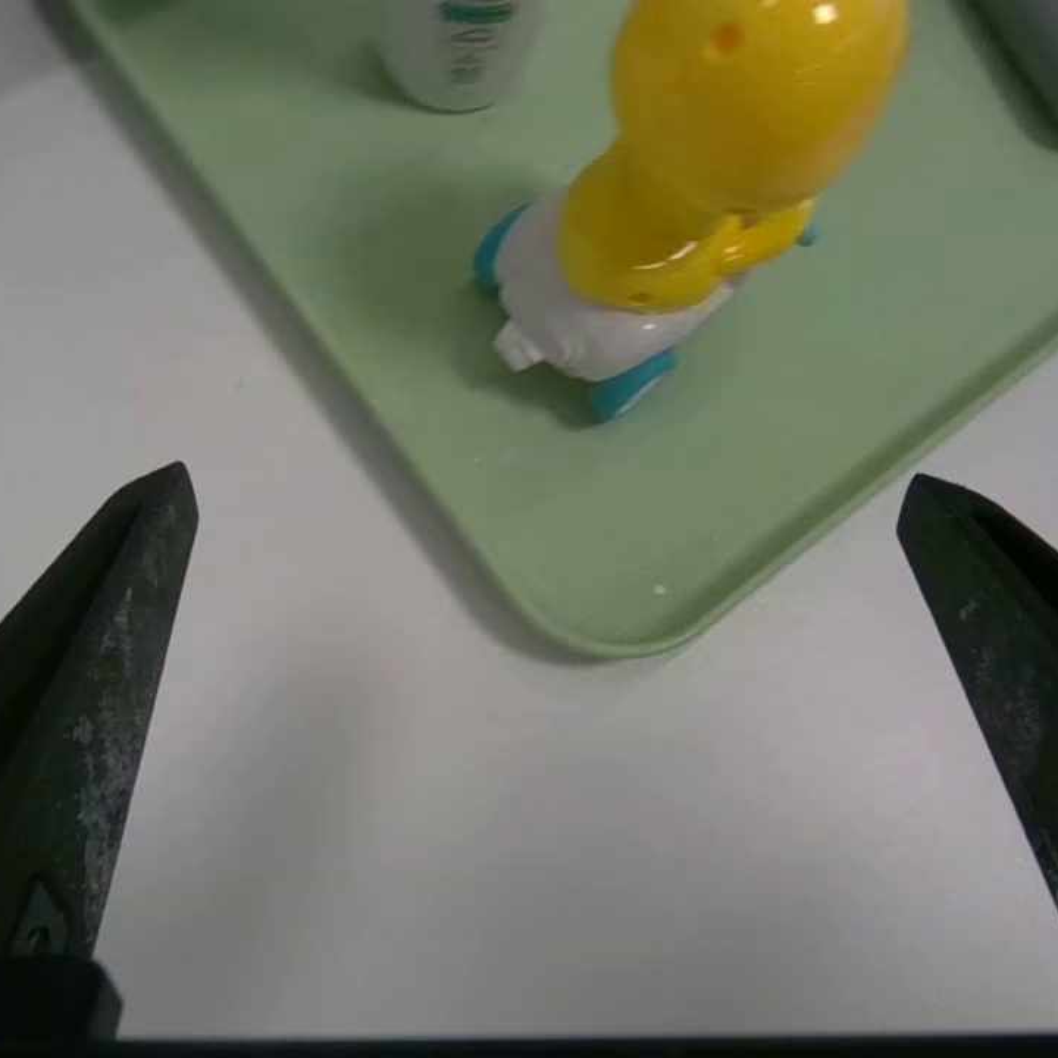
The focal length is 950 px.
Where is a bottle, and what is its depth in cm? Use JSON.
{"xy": [457, 41], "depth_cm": 24.6}
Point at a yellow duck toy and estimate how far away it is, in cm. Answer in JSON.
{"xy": [751, 78], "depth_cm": 15.9}
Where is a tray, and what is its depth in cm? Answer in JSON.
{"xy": [628, 519], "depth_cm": 24.9}
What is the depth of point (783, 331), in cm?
27.2
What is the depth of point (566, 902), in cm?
22.3
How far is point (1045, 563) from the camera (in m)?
0.101
